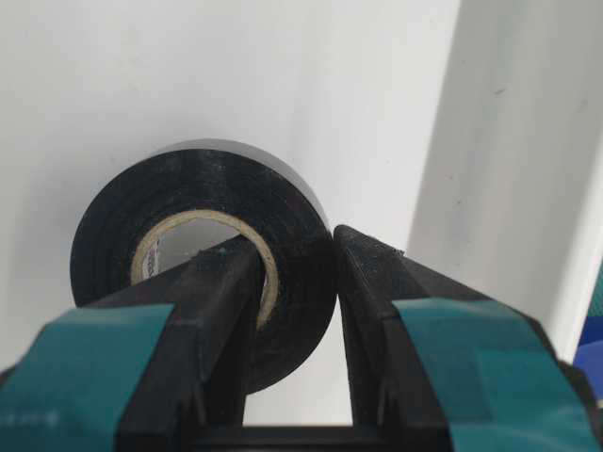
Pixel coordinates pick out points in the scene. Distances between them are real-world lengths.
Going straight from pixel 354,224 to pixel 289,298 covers 5.7 cm.
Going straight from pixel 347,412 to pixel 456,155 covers 9.2 cm.
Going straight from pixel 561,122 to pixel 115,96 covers 12.8 cm.
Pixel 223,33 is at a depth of 18.0 cm.
